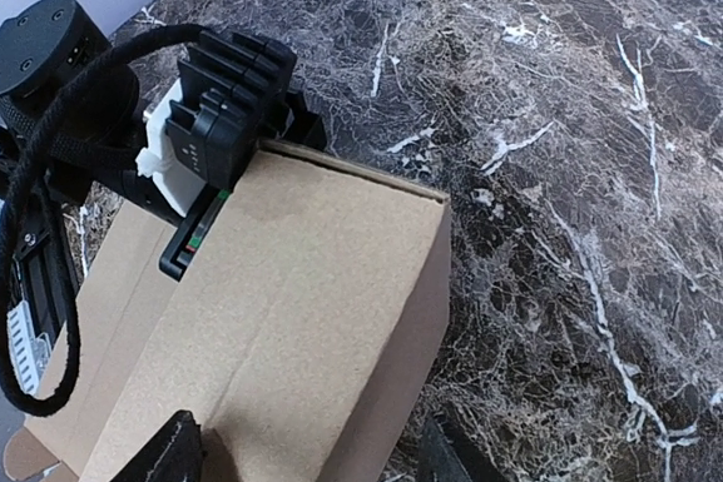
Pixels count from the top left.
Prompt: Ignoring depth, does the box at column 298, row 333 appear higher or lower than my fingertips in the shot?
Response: higher

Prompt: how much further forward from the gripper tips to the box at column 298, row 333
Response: 1.8 centimeters

